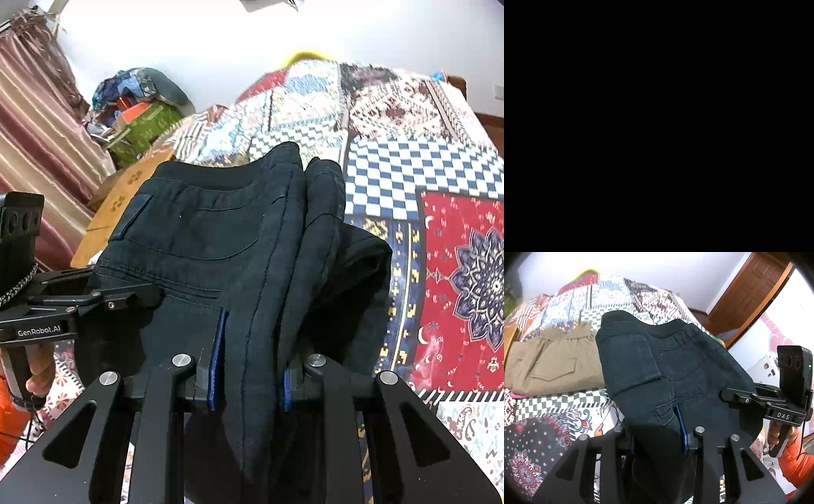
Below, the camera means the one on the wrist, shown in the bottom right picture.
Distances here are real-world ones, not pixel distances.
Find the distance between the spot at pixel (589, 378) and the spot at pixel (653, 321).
24.1 cm.
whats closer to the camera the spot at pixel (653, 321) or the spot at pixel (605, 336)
The spot at pixel (605, 336).
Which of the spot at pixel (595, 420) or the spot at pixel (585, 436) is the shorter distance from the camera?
The spot at pixel (585, 436).
